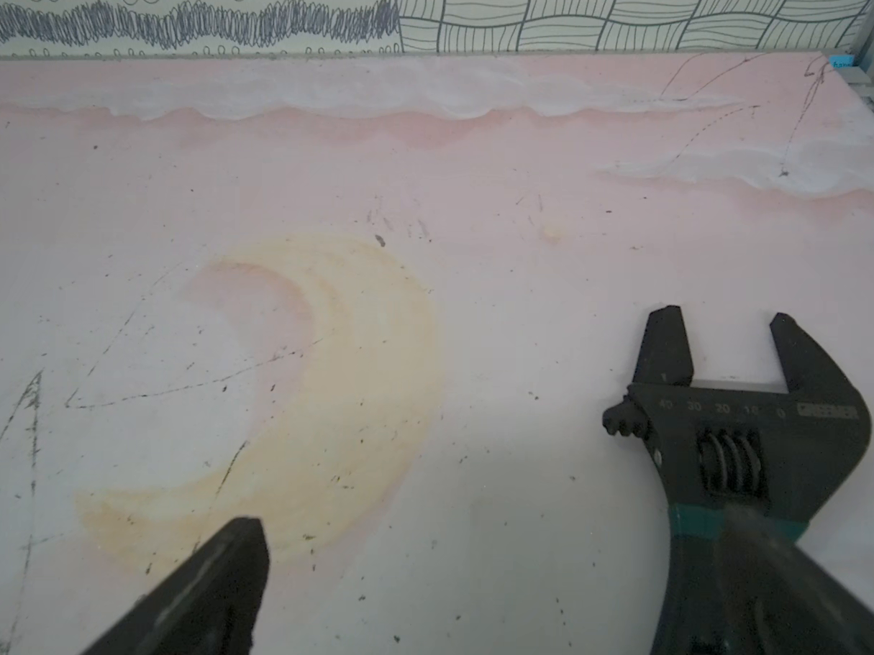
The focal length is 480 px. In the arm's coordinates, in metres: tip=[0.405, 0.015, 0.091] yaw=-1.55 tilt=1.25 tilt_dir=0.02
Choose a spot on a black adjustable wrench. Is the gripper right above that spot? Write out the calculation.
Black adjustable wrench: pixel (745, 415)
Spot straight below the gripper: (489, 627)
Offset right in the picture ≈ 0.092 m
Offset up in the picture ≈ 0.056 m
Picture right, in the arm's axes = (cos(yaw), sin(yaw)) = (cos(-1.55), sin(-1.55)) = (0.021, -1.000)
Picture up, in the arm's axes = (-sin(yaw), cos(yaw)) = (1.000, 0.021)
Move = offset right × picture right + offset up × picture up = 0.092 × (0.021, -1.000) + 0.056 × (1.000, 0.021) = (0.058, -0.091) m
New position = tip + move = (0.405, 0.015) + (0.058, -0.091) = (0.463, -0.076) m
Distance to move = √(0.058² + (-0.091)²) = 0.108 m
Lined up (within 0.02 m)? 0.108 ≥ 0.02, so no
